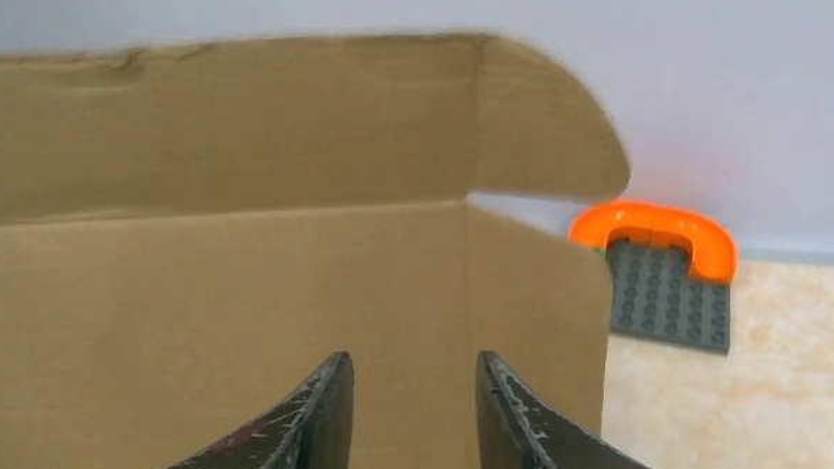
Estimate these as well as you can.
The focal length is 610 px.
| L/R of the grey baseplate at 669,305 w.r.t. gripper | Right. |
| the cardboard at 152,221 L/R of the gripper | Left. |
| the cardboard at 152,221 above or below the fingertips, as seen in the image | Above. |
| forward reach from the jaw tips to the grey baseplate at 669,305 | 0.201 metres. |
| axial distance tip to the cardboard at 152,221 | 0.076 metres. |
